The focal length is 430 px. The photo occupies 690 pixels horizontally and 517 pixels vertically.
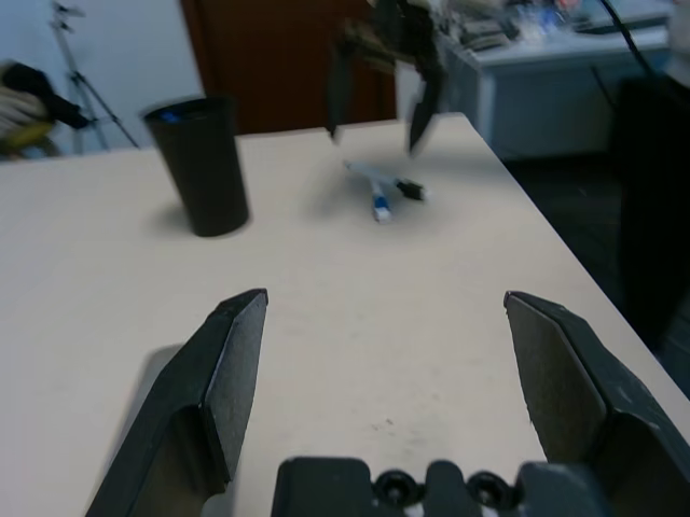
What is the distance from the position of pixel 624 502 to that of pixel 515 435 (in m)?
0.138

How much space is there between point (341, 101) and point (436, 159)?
0.166m

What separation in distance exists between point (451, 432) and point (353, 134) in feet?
1.595

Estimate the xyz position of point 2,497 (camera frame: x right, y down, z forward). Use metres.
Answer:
(-0.164, 0.114, 0.202)

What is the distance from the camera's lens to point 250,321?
0.109 meters

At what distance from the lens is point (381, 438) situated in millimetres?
205

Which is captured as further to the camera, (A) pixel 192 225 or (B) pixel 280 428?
(A) pixel 192 225

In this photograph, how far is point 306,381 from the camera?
0.240 m

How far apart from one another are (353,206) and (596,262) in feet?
4.411

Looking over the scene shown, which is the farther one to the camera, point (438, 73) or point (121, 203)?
point (121, 203)

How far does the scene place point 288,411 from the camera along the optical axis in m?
0.224

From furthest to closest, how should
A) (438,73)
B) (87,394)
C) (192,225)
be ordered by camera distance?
(192,225) → (438,73) → (87,394)

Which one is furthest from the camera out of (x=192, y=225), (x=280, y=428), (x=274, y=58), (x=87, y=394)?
(x=274, y=58)

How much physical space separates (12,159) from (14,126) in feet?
0.551

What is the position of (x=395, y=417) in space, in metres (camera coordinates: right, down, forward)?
(0.025, 0.079, 0.214)

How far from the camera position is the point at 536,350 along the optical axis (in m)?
0.098

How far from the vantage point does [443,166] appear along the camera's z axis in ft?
1.558

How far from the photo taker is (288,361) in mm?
255

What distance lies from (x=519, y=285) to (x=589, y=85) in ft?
7.126

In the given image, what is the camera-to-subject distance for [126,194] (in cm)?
51.3

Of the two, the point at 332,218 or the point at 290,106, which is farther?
the point at 290,106

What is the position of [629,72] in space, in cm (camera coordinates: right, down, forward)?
(134.2, -88.8, 198.4)

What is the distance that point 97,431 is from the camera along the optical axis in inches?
8.95
